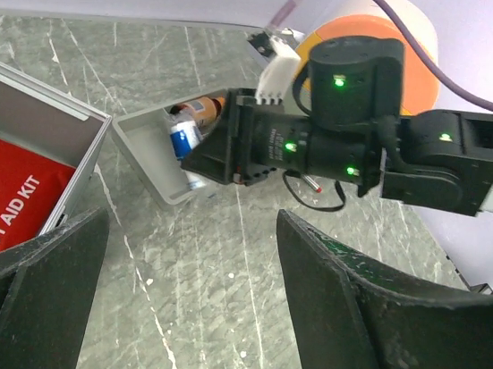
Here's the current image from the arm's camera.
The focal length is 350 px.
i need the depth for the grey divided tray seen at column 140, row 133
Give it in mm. 518
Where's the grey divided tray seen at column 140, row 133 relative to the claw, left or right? left
